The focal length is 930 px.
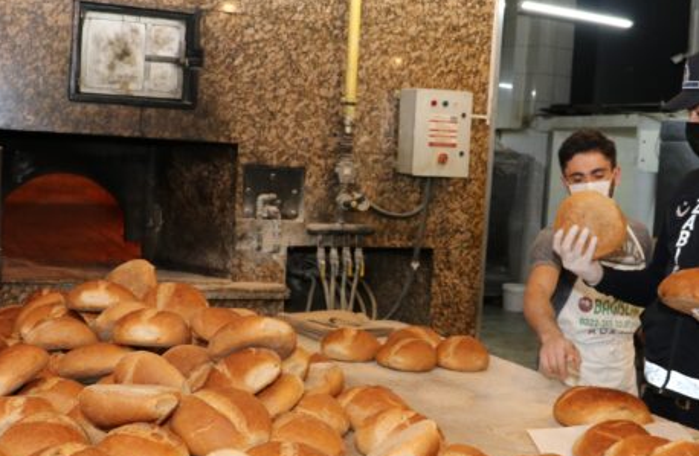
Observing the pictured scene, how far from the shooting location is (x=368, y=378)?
7.94 feet

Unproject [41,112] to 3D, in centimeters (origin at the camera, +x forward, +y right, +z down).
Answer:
(415, -134, -50)

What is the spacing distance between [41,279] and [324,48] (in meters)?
1.72

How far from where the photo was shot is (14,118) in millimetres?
4104

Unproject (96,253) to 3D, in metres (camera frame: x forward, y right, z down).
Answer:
(5.15, -1.38, 0.14)

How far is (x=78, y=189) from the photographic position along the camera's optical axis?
5.26m

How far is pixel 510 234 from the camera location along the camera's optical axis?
11187 mm

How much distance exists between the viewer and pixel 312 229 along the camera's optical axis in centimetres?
462

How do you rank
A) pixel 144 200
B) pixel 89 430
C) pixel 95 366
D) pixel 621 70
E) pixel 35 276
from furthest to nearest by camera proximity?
pixel 621 70 → pixel 144 200 → pixel 35 276 → pixel 95 366 → pixel 89 430

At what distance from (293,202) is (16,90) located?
53.5 inches

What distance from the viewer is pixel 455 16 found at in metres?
4.88

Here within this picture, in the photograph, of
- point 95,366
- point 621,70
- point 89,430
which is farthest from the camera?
point 621,70

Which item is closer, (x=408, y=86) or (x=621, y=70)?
(x=408, y=86)

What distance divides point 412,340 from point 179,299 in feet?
2.10

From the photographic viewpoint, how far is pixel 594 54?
35.7ft

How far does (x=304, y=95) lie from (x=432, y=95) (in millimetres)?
640

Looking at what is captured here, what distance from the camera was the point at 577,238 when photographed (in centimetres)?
252

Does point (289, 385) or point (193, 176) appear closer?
point (289, 385)

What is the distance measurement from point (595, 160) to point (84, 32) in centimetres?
230

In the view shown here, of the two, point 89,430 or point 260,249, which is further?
point 260,249

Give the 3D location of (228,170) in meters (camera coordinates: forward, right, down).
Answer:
(4.60, -0.59, -0.28)

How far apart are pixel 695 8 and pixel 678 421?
692 cm

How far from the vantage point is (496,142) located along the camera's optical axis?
11135mm
